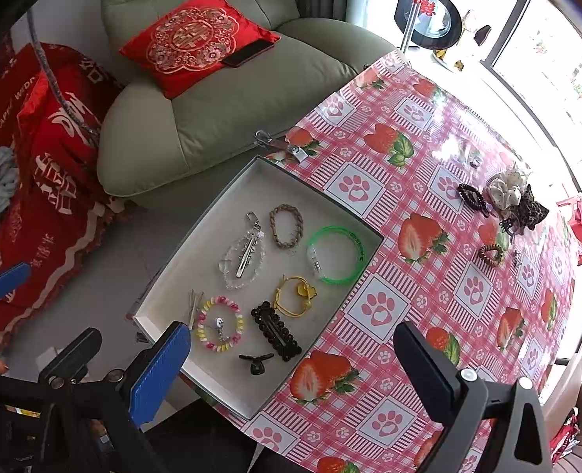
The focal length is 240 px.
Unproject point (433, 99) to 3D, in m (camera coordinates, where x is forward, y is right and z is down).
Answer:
(0.417, 0.323, -0.320)

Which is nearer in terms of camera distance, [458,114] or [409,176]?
[409,176]

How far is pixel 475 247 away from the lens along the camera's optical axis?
31.8 centimetres

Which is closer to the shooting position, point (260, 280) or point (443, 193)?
point (260, 280)

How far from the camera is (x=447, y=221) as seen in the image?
33.1 cm

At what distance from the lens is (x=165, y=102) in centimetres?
57.3

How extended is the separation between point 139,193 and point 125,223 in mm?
602

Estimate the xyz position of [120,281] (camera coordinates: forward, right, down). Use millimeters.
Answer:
(885, -774, 188)

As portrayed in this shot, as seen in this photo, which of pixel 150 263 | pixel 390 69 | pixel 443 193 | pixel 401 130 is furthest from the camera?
pixel 150 263

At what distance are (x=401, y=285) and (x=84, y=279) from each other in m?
1.337

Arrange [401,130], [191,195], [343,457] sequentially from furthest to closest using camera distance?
1. [191,195]
2. [401,130]
3. [343,457]

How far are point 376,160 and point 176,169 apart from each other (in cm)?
44.9

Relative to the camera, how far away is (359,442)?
0.789 feet

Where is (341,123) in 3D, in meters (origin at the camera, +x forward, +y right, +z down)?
(0.393, 0.090, -0.203)

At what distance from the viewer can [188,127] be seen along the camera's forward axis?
52.6cm

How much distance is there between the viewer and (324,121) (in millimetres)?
392

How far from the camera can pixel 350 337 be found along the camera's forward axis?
28.9 cm

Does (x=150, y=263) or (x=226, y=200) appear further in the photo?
(x=150, y=263)

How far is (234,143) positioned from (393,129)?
374 millimetres

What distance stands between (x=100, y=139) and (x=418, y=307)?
84.3 cm

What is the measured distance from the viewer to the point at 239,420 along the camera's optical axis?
0.253m

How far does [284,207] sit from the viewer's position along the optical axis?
0.333 meters

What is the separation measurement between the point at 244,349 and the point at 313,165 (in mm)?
285
